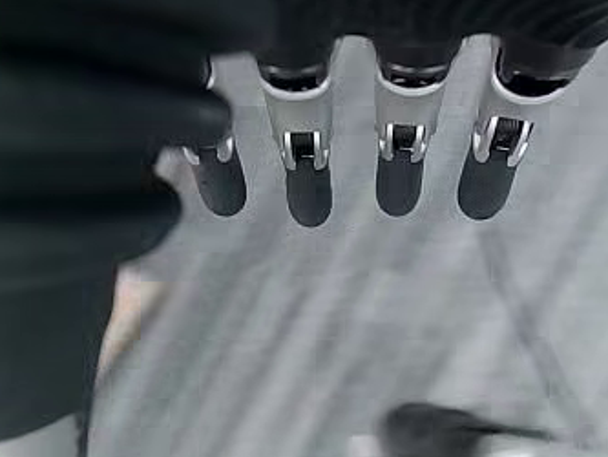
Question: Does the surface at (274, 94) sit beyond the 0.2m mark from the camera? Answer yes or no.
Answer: No.

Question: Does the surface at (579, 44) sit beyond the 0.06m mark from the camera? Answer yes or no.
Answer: Yes.

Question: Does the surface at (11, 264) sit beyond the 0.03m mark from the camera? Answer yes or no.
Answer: Yes.

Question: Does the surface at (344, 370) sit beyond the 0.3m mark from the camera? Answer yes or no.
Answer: Yes.

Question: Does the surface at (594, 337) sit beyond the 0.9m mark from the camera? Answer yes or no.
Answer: No.

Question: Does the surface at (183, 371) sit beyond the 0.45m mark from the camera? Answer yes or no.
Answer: Yes.

